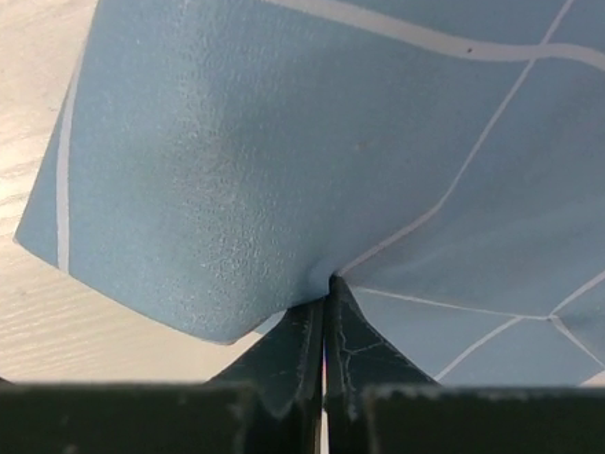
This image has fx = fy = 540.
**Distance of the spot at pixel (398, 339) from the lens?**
about 16.5 cm

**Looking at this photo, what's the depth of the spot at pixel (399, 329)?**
about 16.1 cm

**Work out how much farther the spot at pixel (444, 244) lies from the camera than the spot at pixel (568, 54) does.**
about 3.7 cm

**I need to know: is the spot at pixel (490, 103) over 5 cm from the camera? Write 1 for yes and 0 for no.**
1

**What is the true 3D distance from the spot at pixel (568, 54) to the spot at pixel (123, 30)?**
about 8.2 cm

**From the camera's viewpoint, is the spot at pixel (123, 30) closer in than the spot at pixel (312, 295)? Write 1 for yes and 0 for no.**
1

